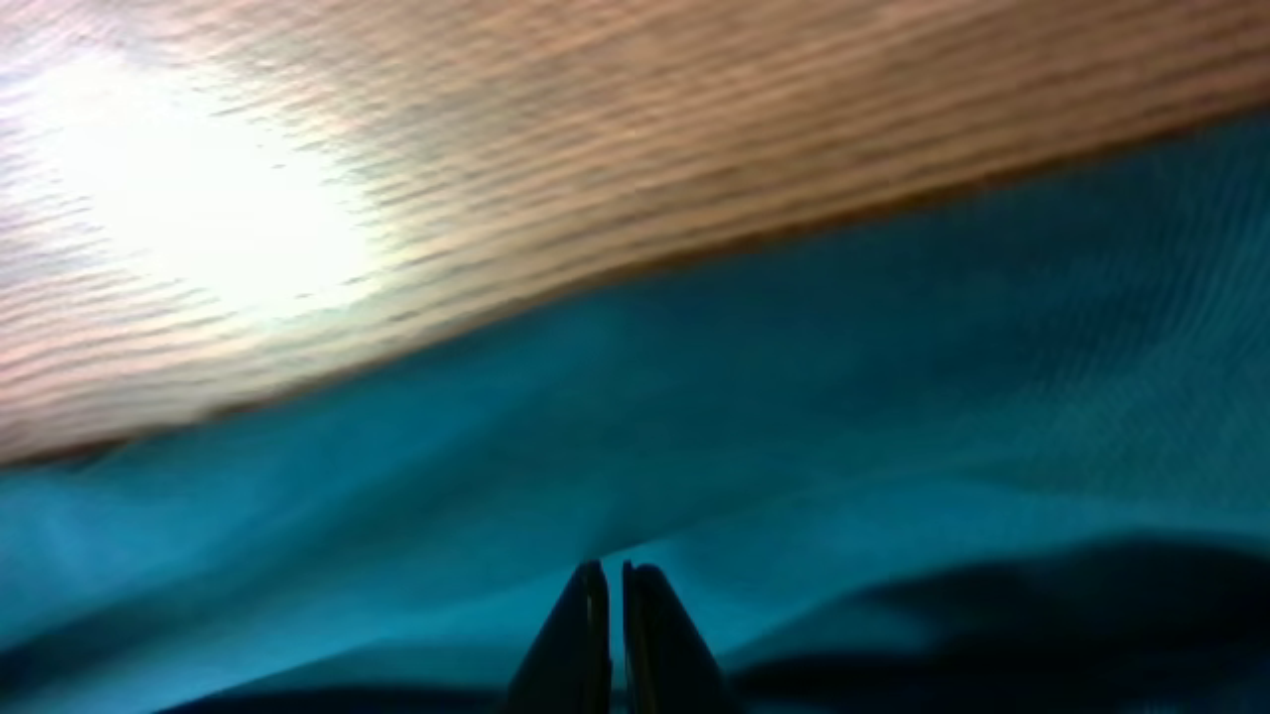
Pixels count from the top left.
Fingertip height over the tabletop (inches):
1.2
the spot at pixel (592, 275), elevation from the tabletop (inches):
0.0
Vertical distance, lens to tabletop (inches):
4.2
